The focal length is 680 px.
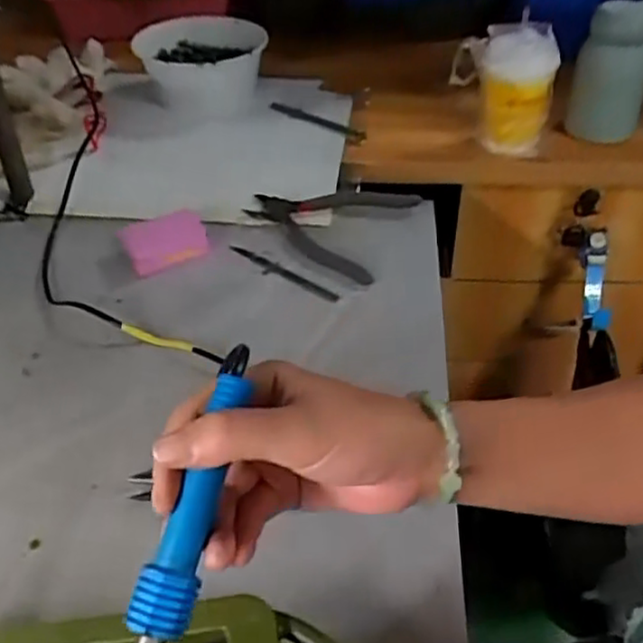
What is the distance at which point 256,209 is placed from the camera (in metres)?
0.739

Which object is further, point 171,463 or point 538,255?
point 538,255

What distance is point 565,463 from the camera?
0.351m

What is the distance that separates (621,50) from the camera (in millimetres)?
721

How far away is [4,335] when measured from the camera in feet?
1.966

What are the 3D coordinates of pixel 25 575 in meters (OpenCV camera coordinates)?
(-0.188, 0.161, 0.431)

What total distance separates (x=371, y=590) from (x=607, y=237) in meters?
0.568

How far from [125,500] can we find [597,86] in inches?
25.35

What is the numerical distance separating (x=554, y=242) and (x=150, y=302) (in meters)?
0.505

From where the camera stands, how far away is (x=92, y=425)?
52.1cm

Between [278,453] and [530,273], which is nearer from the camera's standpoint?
[278,453]

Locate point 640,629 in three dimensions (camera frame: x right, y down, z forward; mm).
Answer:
(145, 140, 309)

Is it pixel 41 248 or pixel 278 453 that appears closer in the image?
pixel 278 453

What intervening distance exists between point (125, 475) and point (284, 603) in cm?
15.0

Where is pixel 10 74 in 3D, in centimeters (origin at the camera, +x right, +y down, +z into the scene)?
(-46.0, -36.5, 100.4)

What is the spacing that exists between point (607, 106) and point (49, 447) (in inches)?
26.63

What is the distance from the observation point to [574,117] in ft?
2.533

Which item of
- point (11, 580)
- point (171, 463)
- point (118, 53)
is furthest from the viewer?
point (118, 53)

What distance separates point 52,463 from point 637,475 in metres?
0.393

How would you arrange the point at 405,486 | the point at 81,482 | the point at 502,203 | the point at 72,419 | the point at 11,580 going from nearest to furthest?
the point at 405,486 < the point at 11,580 < the point at 81,482 < the point at 72,419 < the point at 502,203

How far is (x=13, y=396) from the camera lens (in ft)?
1.848

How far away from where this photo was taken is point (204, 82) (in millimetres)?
902

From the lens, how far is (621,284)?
2.839 feet
